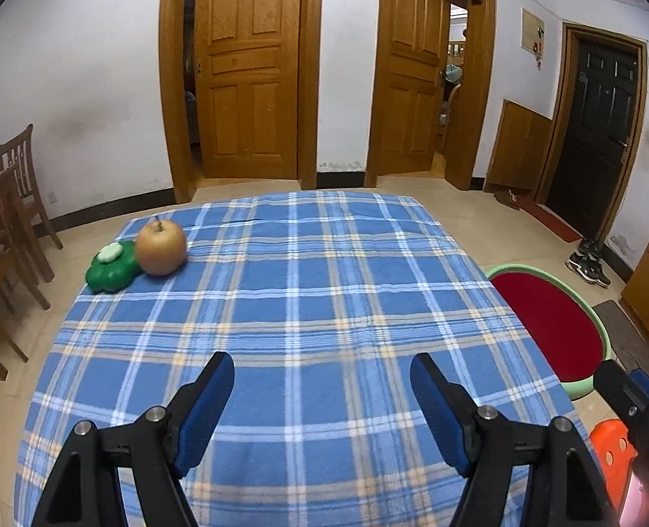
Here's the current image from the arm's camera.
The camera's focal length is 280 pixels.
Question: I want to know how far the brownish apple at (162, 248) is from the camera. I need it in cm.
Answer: Approximately 28.7cm.

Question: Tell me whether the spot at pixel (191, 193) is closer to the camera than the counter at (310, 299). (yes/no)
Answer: no

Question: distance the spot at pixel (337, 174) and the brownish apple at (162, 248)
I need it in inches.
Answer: They're about 69.6in apart.

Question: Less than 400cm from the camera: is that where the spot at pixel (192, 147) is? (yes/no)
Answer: yes

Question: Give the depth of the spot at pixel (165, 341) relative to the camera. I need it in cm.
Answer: Depth: 23.4cm.

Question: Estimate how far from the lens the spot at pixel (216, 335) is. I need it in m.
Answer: Roughly 0.247m.

